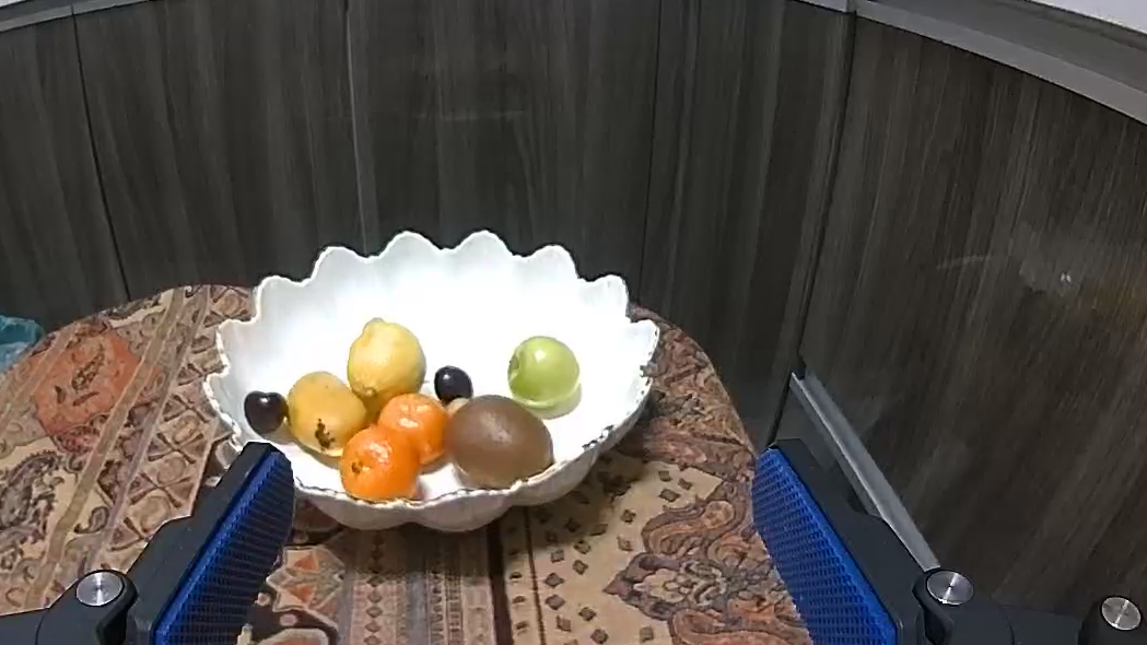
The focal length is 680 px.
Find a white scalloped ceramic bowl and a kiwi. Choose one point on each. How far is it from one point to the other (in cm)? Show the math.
White scalloped ceramic bowl: pixel (471, 296), depth ≈ 53.0 cm
Kiwi: pixel (496, 440), depth ≈ 35.9 cm
Gap in the image plane ≈ 7.4 cm
Depth gap = 53.0 - 35.9 = 17.1 cm
Total distance = √(gap in the image plane² + depth gap²) = √(7.4² + 17.1²) = 18.6 cm
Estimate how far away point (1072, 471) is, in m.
0.249
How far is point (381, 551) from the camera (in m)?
0.346
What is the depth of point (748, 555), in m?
0.335
